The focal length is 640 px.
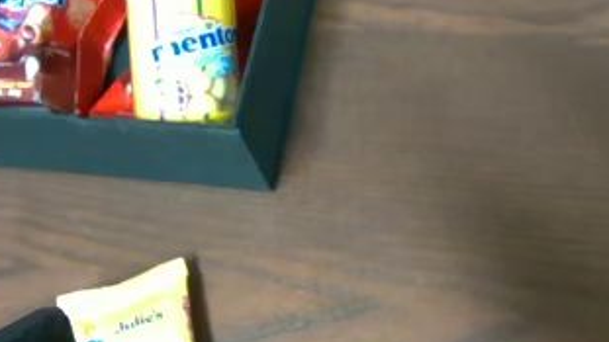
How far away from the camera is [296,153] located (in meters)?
0.387

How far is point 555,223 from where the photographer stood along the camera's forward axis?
1.119 ft

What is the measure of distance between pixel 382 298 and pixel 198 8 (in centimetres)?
17.9

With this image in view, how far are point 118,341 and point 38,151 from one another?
124 mm

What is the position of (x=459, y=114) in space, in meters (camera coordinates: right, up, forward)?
(0.095, 0.035, 0.379)

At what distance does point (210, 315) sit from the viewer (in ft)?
1.160

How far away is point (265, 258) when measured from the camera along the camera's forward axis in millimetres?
362

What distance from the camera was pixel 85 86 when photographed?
1.307ft

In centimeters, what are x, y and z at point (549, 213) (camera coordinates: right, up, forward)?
(13.7, -2.4, 34.4)

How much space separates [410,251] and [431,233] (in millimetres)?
16

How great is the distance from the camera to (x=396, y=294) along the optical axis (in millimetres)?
341

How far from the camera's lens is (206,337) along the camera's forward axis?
349 millimetres

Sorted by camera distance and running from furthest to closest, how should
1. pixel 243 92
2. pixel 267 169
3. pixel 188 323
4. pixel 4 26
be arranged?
1. pixel 4 26
2. pixel 267 169
3. pixel 188 323
4. pixel 243 92

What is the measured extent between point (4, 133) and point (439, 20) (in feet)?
0.879

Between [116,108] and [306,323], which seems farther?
[116,108]

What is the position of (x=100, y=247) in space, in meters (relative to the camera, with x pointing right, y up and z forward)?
(-0.115, -0.043, 0.382)

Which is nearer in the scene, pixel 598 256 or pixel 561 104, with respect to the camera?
pixel 598 256

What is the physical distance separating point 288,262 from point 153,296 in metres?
0.072

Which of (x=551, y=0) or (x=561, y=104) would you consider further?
(x=551, y=0)

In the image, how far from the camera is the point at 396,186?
0.366 meters

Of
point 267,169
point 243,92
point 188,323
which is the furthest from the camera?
point 267,169

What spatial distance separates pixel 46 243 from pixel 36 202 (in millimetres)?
29

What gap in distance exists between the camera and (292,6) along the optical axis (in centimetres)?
38.6
